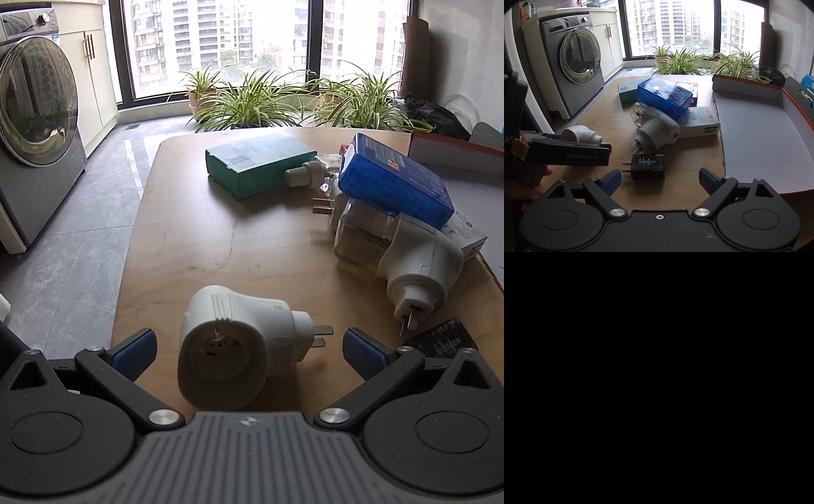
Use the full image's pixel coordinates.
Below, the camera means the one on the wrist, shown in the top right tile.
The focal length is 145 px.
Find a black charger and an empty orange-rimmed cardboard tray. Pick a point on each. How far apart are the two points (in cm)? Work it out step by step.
Black charger: at (648, 167), depth: about 16.5 cm
Empty orange-rimmed cardboard tray: at (761, 135), depth: about 22.8 cm
Difference across the image: about 21.3 cm
Depth difference = 22.8 - 16.5 = 6.3 cm
Distance = sqrt(difference across the image^2 + depth difference^2) = sqrt(21.3^2 + 6.3^2) = 22.2 cm
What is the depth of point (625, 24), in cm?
143.7
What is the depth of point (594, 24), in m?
0.963
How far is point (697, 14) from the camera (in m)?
1.251
